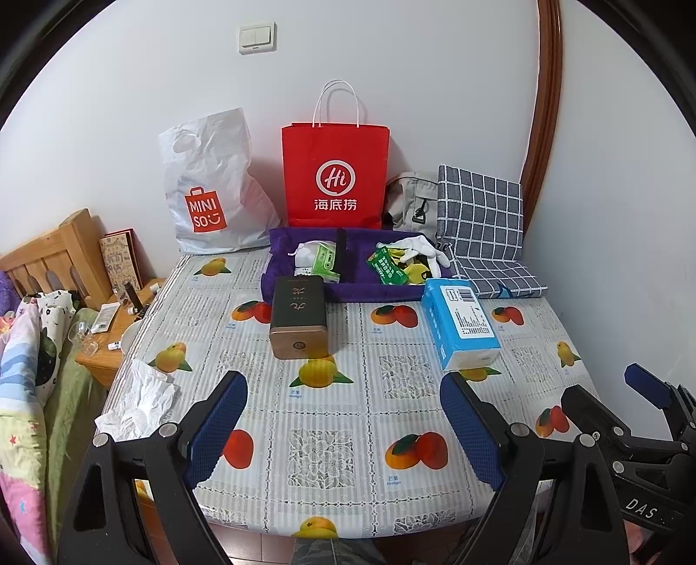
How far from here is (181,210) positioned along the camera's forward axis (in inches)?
18.89

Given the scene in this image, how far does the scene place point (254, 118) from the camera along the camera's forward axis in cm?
51.5

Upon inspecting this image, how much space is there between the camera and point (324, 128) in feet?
1.513

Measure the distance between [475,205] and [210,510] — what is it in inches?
28.92

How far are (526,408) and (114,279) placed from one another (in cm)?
118.8

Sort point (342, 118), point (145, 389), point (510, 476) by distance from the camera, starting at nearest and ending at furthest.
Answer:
point (510, 476), point (145, 389), point (342, 118)

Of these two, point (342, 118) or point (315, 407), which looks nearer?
point (315, 407)

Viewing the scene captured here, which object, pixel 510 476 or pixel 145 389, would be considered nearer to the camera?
pixel 510 476

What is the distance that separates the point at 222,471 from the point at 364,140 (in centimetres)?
62.0

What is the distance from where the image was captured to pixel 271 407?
0.324m

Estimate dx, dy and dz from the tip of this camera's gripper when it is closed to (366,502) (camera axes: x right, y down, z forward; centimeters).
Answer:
(2.6, 19.2, 11.0)

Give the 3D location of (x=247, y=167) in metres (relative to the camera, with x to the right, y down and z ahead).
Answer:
(-0.192, -0.267, 0.458)

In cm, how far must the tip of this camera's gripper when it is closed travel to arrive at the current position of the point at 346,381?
24.6

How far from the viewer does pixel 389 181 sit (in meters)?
0.618

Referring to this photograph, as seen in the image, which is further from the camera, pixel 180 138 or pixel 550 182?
pixel 550 182

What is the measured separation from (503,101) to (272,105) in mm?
630

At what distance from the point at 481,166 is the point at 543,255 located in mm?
332

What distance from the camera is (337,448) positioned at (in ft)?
0.953

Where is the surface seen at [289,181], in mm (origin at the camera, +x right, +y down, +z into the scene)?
(-119, -265, 538)

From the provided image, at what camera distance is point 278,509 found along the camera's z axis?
8.93 inches

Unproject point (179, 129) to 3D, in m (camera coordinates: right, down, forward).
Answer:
(-0.308, -0.323, 0.349)

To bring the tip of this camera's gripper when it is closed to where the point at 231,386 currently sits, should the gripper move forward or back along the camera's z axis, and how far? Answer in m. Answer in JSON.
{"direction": "back", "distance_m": 0.037}

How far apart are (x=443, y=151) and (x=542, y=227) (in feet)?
1.272

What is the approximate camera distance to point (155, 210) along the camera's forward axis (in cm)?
62.9

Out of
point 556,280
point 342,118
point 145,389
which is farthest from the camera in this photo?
point 556,280

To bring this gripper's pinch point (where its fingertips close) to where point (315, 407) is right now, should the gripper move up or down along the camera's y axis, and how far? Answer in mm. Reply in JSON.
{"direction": "down", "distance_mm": 103}

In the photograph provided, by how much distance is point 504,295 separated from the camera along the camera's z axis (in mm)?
500
